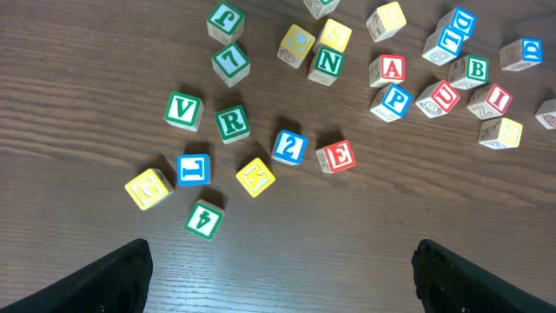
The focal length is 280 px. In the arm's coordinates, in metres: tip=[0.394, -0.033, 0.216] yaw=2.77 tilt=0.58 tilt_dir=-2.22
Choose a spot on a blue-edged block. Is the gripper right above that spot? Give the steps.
Blue-edged block: at (194, 163)
Going straight down, the gripper lands at: (242, 207)
Gap right in the picture ≈ -0.050 m
Gap up in the picture ≈ 0.044 m
Picture right, in the arm's axes = (cos(yaw), sin(yaw)) = (cos(2.77), sin(2.77)) = (-0.932, 0.363)
Picture up, in the arm's axes = (-sin(yaw), cos(yaw)) = (-0.363, -0.932)
Move = gap right × picture right + gap up × picture up = -0.050 × (-0.932, 0.363) + 0.044 × (-0.363, -0.932) = (0.031, -0.059) m
New position = tip + move = (0.394, -0.033) + (0.031, -0.059) = (0.425, -0.092) m
Distance to move = √(0.031² + (-0.059)²) = 0.067 m
Lined up (within 0.02 m)? 0.067 ≥ 0.02, so no
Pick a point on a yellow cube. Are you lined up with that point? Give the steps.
Yellow cube: at (334, 35)
Going straight down, the gripper lands at: (242, 207)
Gap right in the picture ≈ 0.095 m
Gap up in the picture ≈ 0.191 m
Picture right, in the arm's axes = (cos(yaw), sin(yaw)) = (cos(2.77), sin(2.77)) = (-0.932, 0.363)
Picture up, in the arm's axes = (-sin(yaw), cos(yaw)) = (-0.363, -0.932)
Move = gap right × picture right + gap up × picture up = 0.095 × (-0.932, 0.363) + 0.191 × (-0.363, -0.932) = (-0.158, -0.144) m
New position = tip + move = (0.394, -0.033) + (-0.158, -0.144) = (0.236, -0.177) m
Distance to move = √((-0.158)² + (-0.144)²) = 0.214 m
Lined up (within 0.02 m)? 0.214 ≥ 0.02, so no
